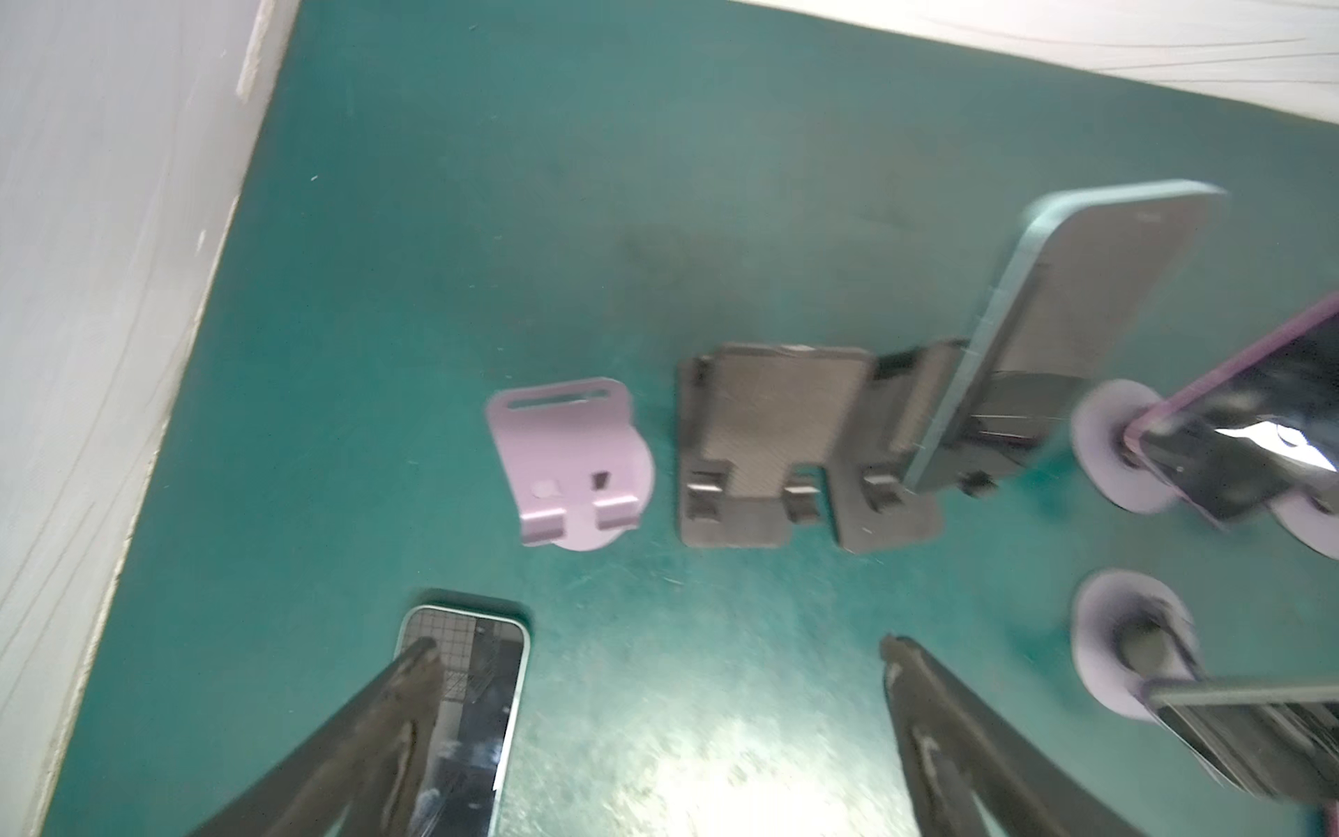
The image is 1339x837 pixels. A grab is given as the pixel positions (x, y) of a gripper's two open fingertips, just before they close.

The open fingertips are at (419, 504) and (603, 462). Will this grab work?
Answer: No

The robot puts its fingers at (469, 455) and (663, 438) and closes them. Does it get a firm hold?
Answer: Yes

